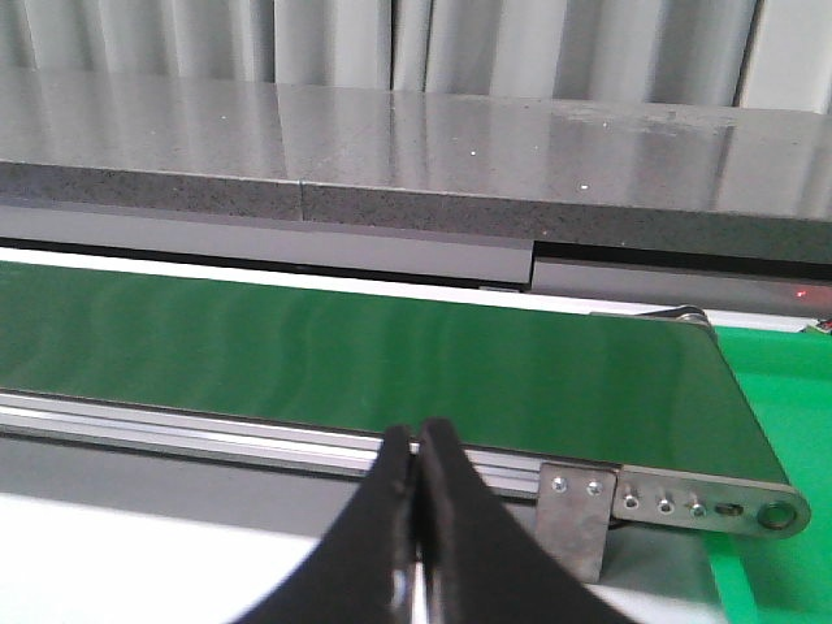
What's the move from fingertips to the metal bracket seen at 579,507, per gripper axis? Use millimeters. Roughly is fine. Return JSON. Count left and down and forward as positive.
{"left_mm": -73, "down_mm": 125, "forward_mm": 148}
